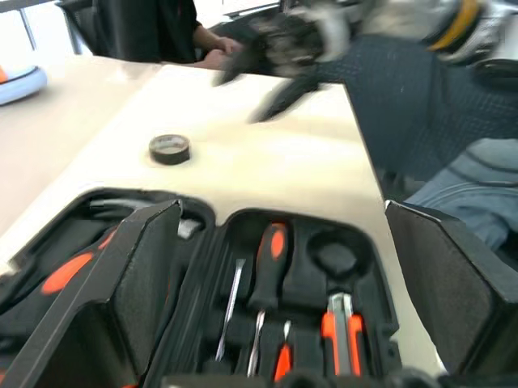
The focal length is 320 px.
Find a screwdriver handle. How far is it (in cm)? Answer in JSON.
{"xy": [272, 254], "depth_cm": 26.9}
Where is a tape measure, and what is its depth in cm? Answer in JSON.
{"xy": [170, 149], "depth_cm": 39.1}
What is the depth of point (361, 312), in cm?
23.9
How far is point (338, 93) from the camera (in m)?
0.592
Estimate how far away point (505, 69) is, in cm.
34.6
